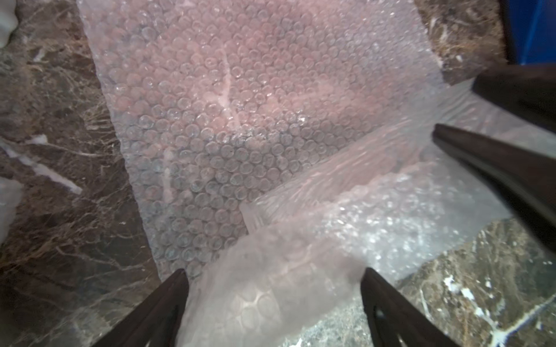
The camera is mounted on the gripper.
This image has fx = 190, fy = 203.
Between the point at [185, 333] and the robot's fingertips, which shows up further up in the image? The robot's fingertips are further up in the image.
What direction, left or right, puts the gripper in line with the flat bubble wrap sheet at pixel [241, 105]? To grasp the flat bubble wrap sheet at pixel [241, 105], the jaws have to slide left.
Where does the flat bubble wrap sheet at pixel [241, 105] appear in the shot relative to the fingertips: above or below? In the shot, the flat bubble wrap sheet at pixel [241, 105] is above the fingertips.
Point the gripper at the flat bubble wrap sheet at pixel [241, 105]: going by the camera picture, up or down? To face the flat bubble wrap sheet at pixel [241, 105] head-on, the arm should shift in its camera frame up.
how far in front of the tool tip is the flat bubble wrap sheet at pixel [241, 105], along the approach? Depth-wise, along the approach, the flat bubble wrap sheet at pixel [241, 105] lies in front of the fingers by 3.9 inches.
